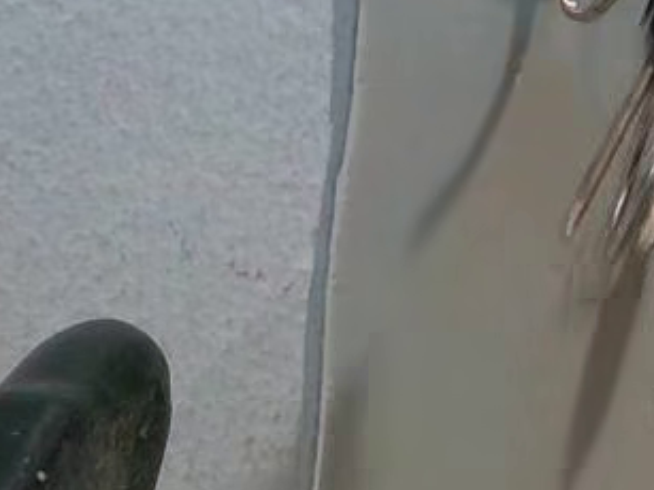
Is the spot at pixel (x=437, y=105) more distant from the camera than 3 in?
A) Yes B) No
A)
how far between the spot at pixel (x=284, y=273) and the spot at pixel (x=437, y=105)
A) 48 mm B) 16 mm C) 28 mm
A)
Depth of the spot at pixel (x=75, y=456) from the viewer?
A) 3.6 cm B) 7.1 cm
B)
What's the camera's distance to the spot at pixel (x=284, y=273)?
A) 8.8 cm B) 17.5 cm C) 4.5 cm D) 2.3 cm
B)
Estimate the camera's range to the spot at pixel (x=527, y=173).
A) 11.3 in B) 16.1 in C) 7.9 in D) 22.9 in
C)
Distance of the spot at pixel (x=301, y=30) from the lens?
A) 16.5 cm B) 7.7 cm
A)
